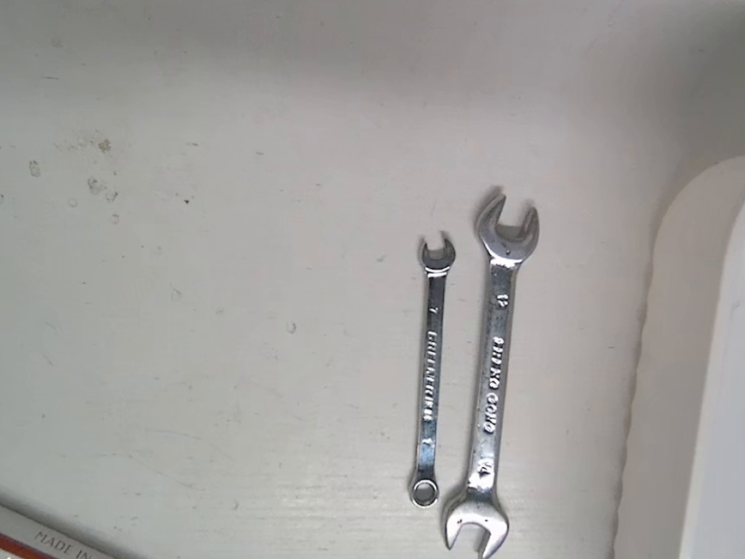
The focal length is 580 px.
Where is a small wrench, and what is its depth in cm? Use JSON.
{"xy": [433, 258], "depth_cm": 24.4}
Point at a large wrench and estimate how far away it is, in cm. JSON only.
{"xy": [473, 508], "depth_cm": 26.0}
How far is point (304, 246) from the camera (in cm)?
23.8
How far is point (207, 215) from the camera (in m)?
0.23
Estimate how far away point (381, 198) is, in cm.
23.9
